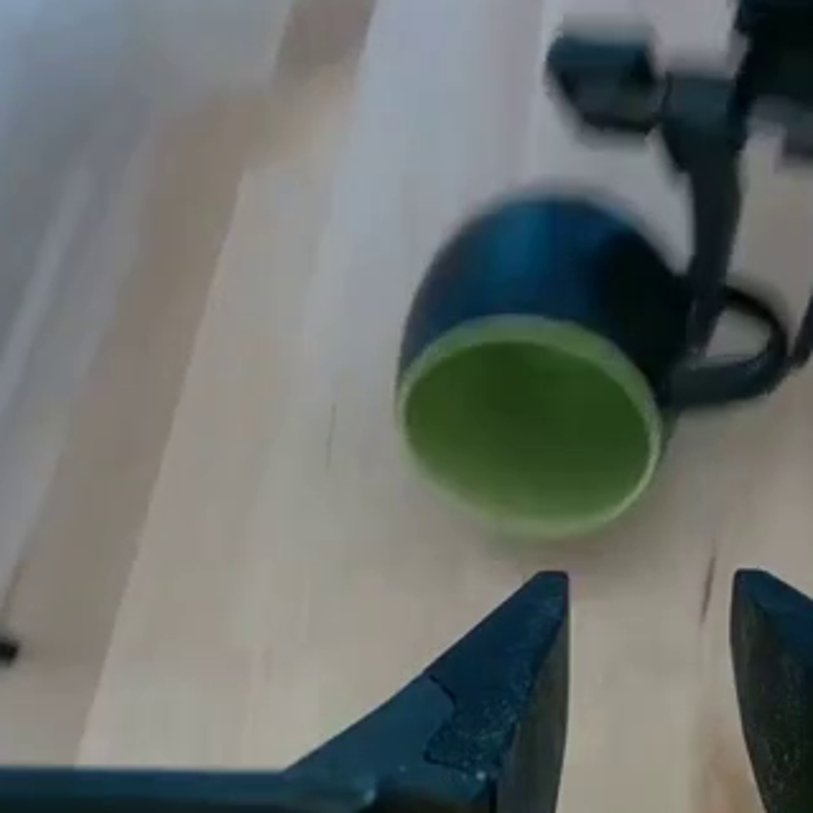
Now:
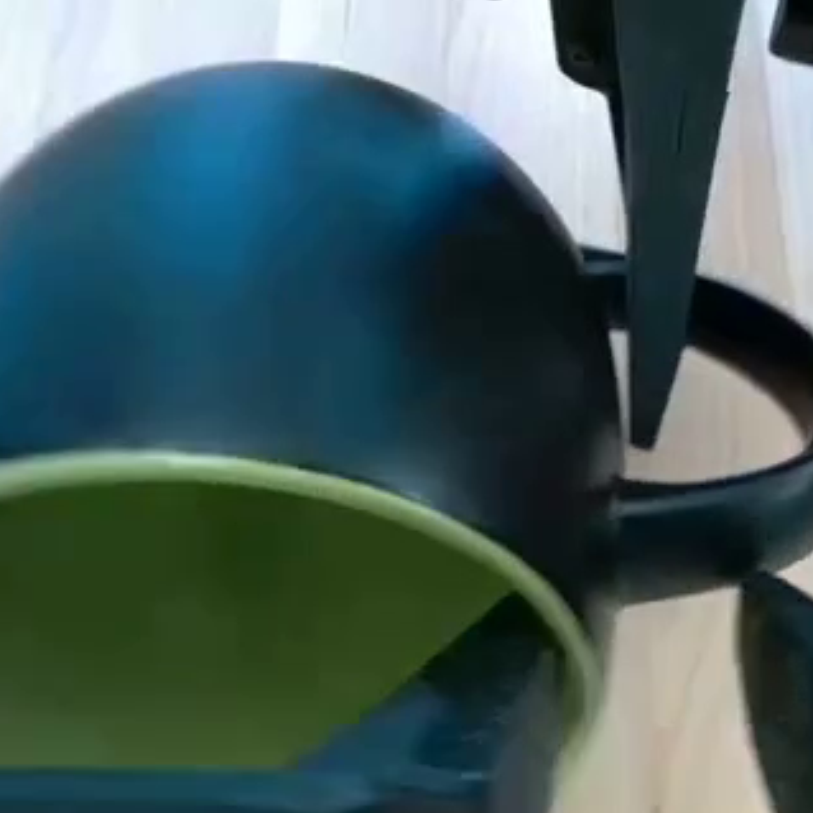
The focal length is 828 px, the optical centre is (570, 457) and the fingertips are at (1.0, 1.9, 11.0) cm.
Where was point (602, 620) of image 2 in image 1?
[671, 423]
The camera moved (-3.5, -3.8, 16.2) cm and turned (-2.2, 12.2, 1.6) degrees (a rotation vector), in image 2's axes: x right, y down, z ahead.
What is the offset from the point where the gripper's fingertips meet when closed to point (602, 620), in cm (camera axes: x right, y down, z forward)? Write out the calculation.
Same point in image 1: (671, 423)
Lens distortion: small
With the camera's turn undone = (671, 423) rotated by (2.2, -12.2, -1.6) degrees = (493, 391)
Disparity in y = 391 - 620 = -229 px
Pixels from centre = 391 - 457 = -66 px
Depth = (focal length * move down - pixels from centre * move ahead) / disparity = (828 * (-3.8) - (-66) * 16.2) / (-229) = (-3146.4 - (-1069.2)) / (-229) = -2077.2 / (-229) = 9.1 cm
Right of the camera = (x - centre x) * depth / focal length = (602 - 570) * 9.1 / 828 = 0.4 cm
Down from the camera = (y - centre y) * depth / focal length = (620 - 457) * 9.1 / 828 = 1.8 cm
From the fingertips = (right, down, depth) - fingertips = (0.4, 1.8, 9.1) - (1.0, 1.9, 11.0) = (-0.6, -0.1, -1.9) cm
If I closed now, would that point be between the fingertips? yes
